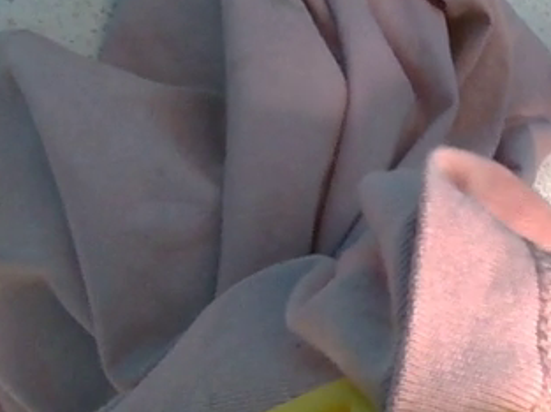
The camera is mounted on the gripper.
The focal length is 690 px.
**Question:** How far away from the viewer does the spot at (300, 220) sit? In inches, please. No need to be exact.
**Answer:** 8 inches

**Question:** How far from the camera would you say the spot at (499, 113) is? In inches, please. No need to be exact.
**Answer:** 12 inches

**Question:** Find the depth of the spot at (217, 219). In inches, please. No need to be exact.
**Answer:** 8 inches

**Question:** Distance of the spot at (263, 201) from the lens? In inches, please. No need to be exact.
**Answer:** 8 inches

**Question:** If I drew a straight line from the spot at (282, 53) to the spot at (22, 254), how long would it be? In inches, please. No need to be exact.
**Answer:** 4 inches

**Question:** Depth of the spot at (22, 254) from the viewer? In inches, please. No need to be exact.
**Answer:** 8 inches

